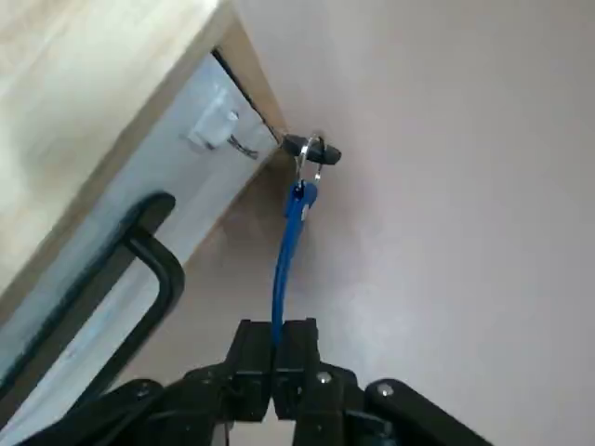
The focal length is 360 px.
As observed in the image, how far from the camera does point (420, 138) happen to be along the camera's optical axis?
0.974 feet

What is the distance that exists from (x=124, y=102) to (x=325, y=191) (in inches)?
8.48

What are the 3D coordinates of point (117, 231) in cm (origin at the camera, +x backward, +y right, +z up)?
(-14.5, -7.4, -0.2)

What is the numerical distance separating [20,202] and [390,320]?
27.3 centimetres

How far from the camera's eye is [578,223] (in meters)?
0.293

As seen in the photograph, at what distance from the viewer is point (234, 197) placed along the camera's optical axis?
0.953 feet

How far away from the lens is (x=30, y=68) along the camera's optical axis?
0.101 m

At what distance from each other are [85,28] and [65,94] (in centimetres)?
1.9

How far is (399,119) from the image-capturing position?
11.69 inches

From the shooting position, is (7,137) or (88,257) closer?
(7,137)

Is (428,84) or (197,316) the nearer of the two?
(428,84)

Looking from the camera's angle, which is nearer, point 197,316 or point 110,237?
point 110,237

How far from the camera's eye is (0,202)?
0.341ft

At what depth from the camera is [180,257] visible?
276mm

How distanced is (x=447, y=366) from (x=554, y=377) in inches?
3.51

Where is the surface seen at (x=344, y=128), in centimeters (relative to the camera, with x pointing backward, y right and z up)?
(-30.0, 3.7, 8.2)

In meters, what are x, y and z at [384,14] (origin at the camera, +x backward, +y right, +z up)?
(-0.292, 0.069, 0.174)

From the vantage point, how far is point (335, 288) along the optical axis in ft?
1.012

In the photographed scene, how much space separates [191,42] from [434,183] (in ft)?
0.804

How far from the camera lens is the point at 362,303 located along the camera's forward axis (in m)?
0.308

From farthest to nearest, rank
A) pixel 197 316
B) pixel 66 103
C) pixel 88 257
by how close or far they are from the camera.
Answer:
pixel 197 316, pixel 88 257, pixel 66 103

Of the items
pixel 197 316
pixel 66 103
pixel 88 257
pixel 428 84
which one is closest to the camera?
pixel 66 103
